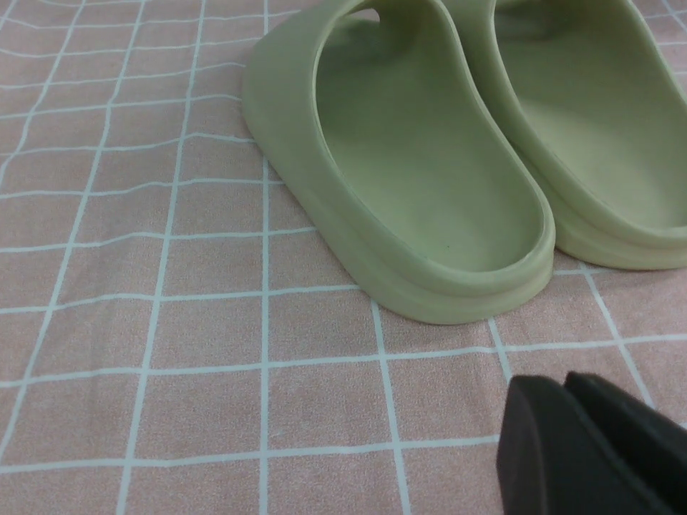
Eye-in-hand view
**Question:** What distance is there between the point at x=503, y=159 and the green slides at x=415, y=164? Tell me briefly.
**Answer:** Roughly 4.5 cm in a straight line.

**Question:** The point at x=349, y=472 from the point at x=421, y=337, distance? Tell me briefly.
**Answer:** Looks like 6.8 cm.

**Question:** Tell me the distance from the viewpoint to the green slides at x=415, y=164. Tell me briefly.
**Answer:** Around 32.7 cm.

**Question:** If I drew a straight line from the point at x=667, y=197 to the point at x=106, y=484, how long would it be? Tell me briefly.
**Answer:** approx 26.9 cm

**Question:** How long would a straight line from the point at x=366, y=389 to the point at x=67, y=207 be? Tell me briefly.
**Answer:** approx 19.0 cm

**Question:** How far into the scene is the point at x=421, y=337, counting from the camera? Answer in a sentence.
**Answer:** The depth is 27.4 cm.

**Question:** Which of the two, the point at x=349, y=472 or the point at x=67, y=207, is further from the camera? Answer in a sentence.
**Answer:** It's the point at x=67, y=207.

**Question:** Is the point at x=106, y=484 less than 10 cm from the camera? Answer yes or no.
**Answer:** No.

